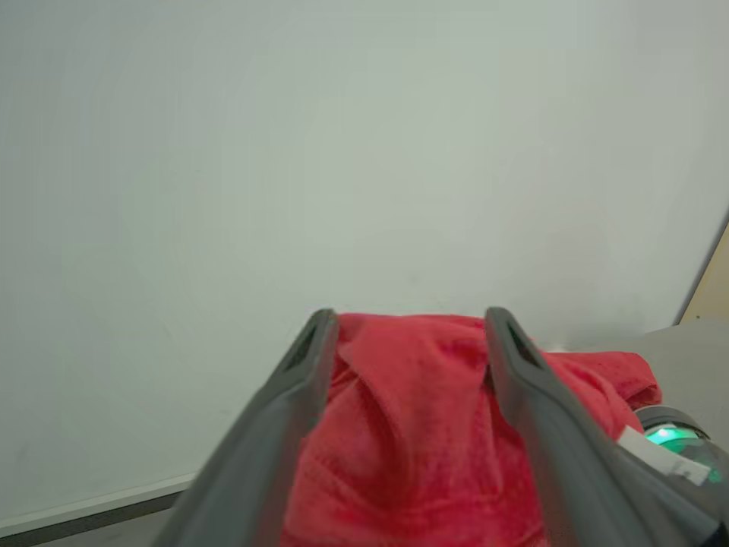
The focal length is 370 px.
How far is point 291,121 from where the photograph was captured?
0.556m

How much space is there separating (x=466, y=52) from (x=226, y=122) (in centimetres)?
41.5

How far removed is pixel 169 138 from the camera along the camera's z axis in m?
0.503

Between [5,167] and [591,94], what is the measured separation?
3.324 feet

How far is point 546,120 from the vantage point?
756mm

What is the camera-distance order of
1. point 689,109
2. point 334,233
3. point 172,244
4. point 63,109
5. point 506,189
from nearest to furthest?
point 63,109 → point 172,244 → point 334,233 → point 506,189 → point 689,109

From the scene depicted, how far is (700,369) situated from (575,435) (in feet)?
2.805

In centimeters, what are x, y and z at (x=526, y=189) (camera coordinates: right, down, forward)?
(36.2, -18.8, 80.1)

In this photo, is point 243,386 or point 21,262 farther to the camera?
point 243,386

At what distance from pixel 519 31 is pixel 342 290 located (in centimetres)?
57.5

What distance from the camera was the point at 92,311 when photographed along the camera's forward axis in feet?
1.747

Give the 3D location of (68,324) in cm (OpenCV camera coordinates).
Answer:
(-40.0, 7.0, 52.6)

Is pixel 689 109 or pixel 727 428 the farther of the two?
pixel 689 109

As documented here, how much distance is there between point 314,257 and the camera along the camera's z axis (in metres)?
0.645

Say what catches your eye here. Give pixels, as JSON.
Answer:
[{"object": "red garment", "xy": [408, 425]}]

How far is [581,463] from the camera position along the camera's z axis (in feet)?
0.191

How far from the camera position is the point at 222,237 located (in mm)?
572

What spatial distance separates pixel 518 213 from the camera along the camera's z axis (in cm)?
81.4
